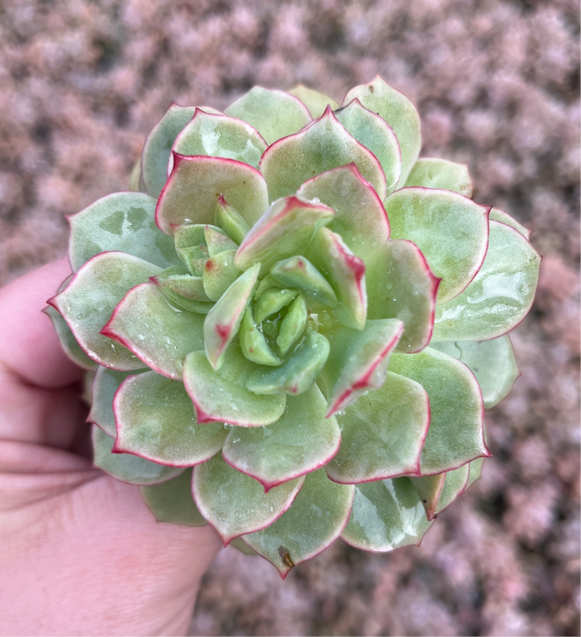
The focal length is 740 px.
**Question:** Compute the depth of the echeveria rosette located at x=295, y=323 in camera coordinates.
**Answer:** 6 inches from the camera.

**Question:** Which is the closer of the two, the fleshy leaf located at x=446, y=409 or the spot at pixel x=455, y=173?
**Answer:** The nearer one is the fleshy leaf located at x=446, y=409.

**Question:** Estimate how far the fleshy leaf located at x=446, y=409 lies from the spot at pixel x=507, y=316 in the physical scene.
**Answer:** About 1 inch.

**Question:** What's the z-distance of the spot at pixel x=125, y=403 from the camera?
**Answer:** I'd estimate 6 inches.

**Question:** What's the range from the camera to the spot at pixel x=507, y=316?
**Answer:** The camera is 6 inches from the spot at pixel x=507, y=316.

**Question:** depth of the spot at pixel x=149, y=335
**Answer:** Around 6 inches.

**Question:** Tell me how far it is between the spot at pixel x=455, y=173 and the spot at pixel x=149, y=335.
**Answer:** About 3 inches, straight-line.

